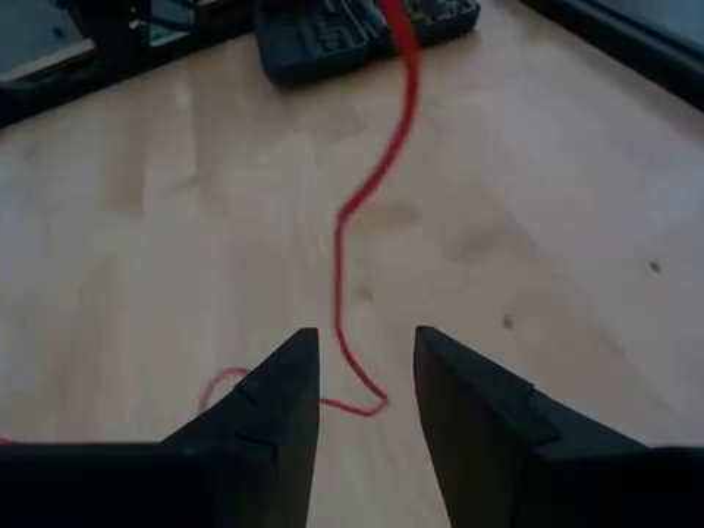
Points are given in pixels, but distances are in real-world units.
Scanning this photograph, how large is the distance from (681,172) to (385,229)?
0.156 meters

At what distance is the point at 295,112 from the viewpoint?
1.240ft

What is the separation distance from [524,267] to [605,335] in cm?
4.8

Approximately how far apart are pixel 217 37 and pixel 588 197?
415mm

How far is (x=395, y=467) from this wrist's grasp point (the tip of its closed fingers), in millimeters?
102

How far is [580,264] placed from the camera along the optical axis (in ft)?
0.766

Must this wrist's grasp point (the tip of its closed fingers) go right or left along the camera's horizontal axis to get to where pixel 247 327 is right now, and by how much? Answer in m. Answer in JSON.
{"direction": "left", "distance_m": 0.059}

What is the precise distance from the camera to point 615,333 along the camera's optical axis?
0.208 meters

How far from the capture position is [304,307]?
0.823 feet

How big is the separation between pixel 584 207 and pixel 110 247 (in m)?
0.295

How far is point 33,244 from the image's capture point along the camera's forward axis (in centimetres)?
34.0

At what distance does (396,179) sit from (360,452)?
168 mm

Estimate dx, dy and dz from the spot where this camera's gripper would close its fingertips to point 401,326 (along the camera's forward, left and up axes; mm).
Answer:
(122, -20, -11)

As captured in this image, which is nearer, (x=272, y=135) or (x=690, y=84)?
(x=690, y=84)

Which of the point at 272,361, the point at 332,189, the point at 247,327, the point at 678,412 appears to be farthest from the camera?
the point at 332,189

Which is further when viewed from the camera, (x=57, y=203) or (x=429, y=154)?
(x=57, y=203)

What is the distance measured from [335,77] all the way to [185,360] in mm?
270

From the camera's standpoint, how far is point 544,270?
23.6cm

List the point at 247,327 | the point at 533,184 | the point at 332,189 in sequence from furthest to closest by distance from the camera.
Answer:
1. the point at 332,189
2. the point at 533,184
3. the point at 247,327

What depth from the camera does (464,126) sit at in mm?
321

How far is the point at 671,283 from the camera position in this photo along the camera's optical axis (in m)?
0.218

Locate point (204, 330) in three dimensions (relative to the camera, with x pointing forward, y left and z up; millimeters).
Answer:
(254, 80, -36)

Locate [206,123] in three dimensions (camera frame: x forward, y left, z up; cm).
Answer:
(39.7, 12.4, 11.9)

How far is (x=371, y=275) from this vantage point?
255mm

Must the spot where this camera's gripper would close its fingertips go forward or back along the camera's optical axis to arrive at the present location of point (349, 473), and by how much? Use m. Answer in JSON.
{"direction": "forward", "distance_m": 0.082}

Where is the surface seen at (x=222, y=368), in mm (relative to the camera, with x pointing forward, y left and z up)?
(236, 66, -53)

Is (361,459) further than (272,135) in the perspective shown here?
No
